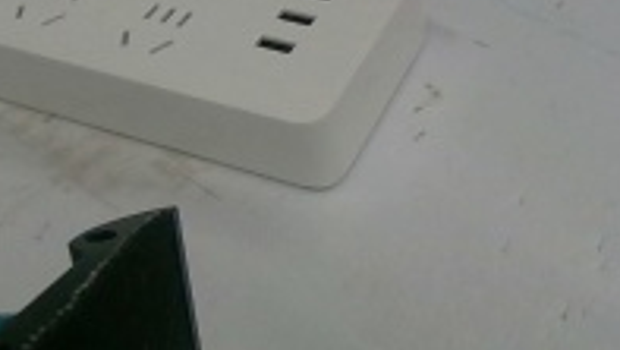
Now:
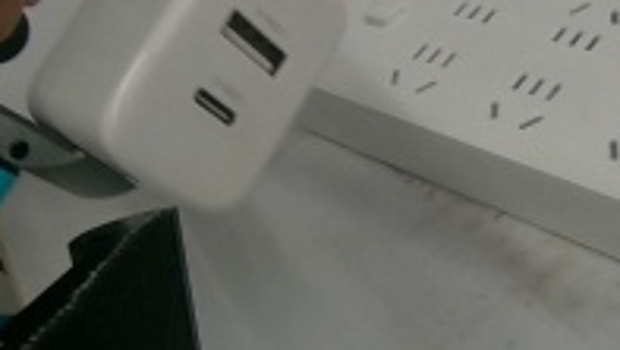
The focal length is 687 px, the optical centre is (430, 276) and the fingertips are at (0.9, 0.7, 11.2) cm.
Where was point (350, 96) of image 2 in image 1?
out of view
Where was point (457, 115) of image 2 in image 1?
out of view
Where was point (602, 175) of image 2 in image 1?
[112, 58]
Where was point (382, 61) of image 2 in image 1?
out of view
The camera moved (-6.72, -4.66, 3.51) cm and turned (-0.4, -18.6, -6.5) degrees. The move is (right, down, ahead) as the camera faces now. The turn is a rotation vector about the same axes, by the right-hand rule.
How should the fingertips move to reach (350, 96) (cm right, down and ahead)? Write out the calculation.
In image 1: out of view, so can't triangulate
Estimated depth ≈ 23.9 cm
Right of the camera = (x - centre x) × depth / focal length = (350 - 430) × 23.9 / 687 = -2.8 cm
Down from the camera = (y - centre y) × depth / focal length = (96 - 276) × 23.9 / 687 = -6.3 cm
From the fingertips = (right, down, depth) - fingertips = (-2.8, -6.3, 23.9) - (0.9, 0.7, 11.2) = (-3.7, -7.0, 12.7) cm
Would closing now pinch that exact spot? no
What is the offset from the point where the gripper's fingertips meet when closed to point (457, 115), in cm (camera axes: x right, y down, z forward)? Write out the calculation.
In image 1: out of view, so can't triangulate
Estimated depth ≈ 22.2 cm
Right of the camera = (x - centre x) × depth / focal length = (457 - 430) × 22.2 / 687 = 0.9 cm
Down from the camera = (y - centre y) × depth / focal length = (115 - 276) × 22.2 / 687 = -5.2 cm
From the fingertips = (right, down, depth) - fingertips = (0.9, -5.2, 22.2) - (0.9, 0.7, 11.2) = (0.0, -5.9, 11.0) cm
Would closing now pinch that exact spot? no
